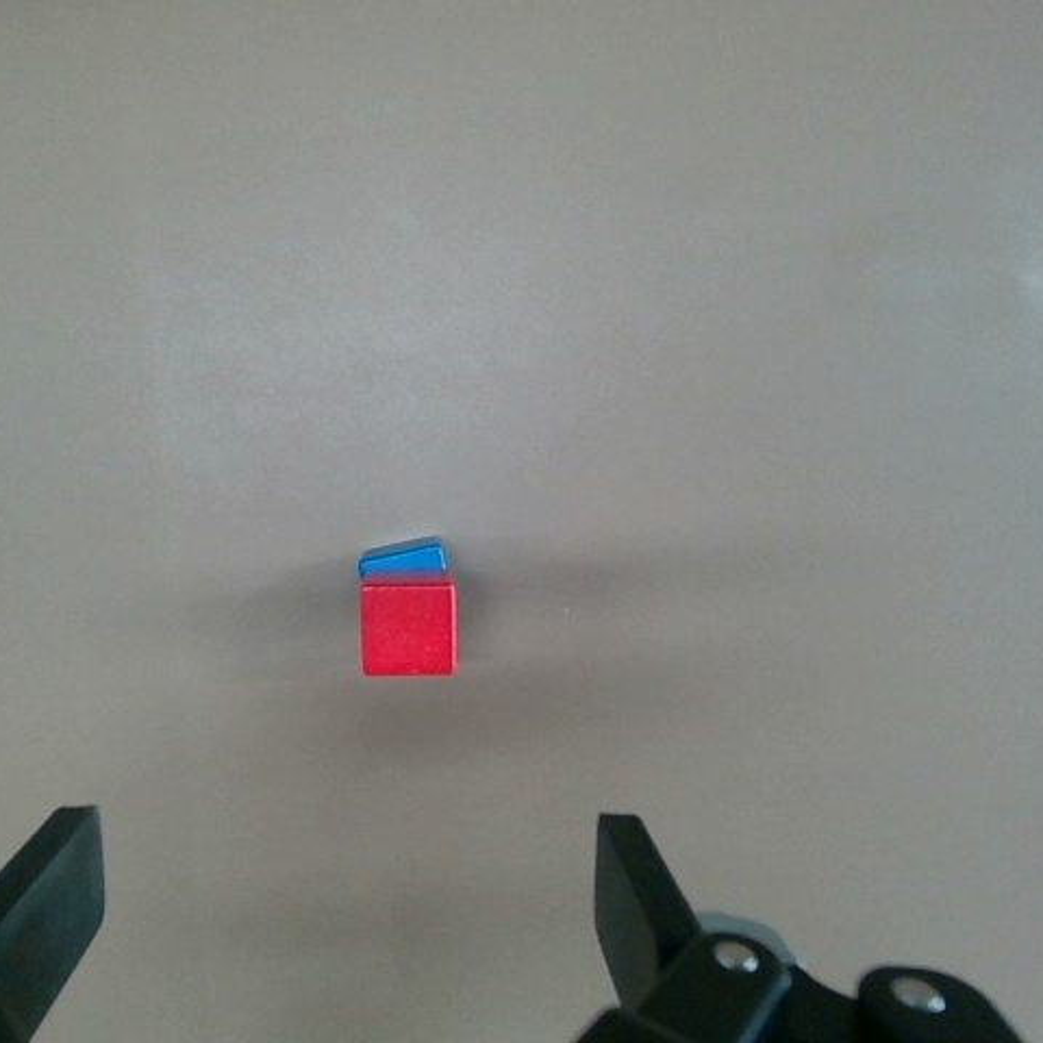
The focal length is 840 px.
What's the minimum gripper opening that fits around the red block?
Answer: The width of the red block is 4.9 centimetres.
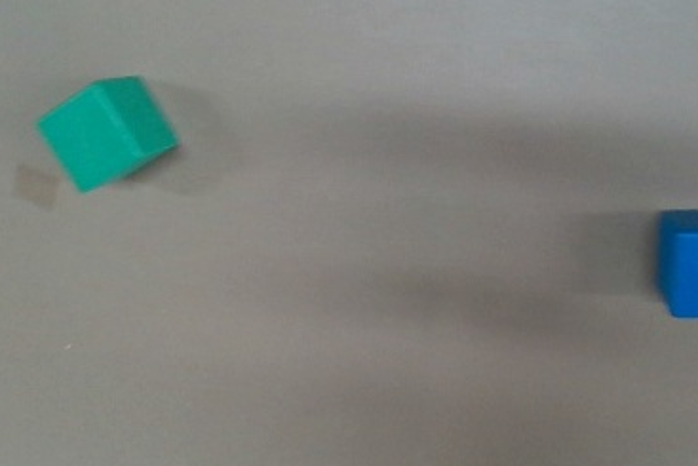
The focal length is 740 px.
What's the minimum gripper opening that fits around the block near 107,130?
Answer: The width of the block near 107,130 is 6.6 centimetres.
